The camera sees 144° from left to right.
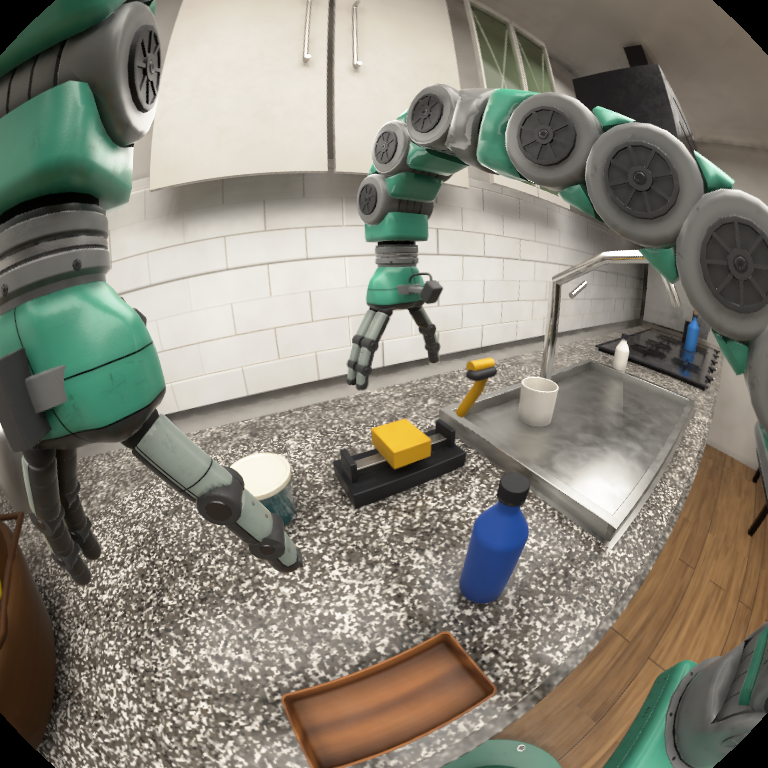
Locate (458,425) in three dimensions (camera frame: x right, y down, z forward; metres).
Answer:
(0.160, 0.089, 0.636)

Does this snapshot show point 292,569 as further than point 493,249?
No

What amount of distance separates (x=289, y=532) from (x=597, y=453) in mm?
609

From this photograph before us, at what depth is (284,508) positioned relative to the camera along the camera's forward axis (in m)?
0.405

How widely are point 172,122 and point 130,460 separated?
0.805 m

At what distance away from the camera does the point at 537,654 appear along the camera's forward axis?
0.206 m

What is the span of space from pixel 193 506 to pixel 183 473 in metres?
0.460

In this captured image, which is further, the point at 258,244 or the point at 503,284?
the point at 503,284

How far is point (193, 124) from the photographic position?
0.414 metres

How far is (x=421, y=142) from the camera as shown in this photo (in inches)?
9.42

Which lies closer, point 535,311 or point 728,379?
point 535,311

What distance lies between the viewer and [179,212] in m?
0.566

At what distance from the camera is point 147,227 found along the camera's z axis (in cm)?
53.7

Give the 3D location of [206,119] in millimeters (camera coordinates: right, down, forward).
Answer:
(-407, -606, 423)

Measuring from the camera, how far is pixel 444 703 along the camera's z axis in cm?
17.2

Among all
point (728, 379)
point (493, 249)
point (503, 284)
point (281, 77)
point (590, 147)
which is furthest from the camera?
point (728, 379)

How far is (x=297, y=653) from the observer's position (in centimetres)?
23.0

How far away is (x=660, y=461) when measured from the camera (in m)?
0.416

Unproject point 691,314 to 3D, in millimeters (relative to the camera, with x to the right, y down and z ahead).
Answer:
(2222, -502, 1353)

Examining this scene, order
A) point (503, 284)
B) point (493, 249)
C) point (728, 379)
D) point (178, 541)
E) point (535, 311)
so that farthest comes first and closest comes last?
point (728, 379) > point (535, 311) > point (503, 284) > point (493, 249) > point (178, 541)

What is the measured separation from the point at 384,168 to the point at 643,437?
779 millimetres

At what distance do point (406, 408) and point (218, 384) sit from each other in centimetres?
52.5

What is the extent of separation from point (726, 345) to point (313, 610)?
0.449 meters
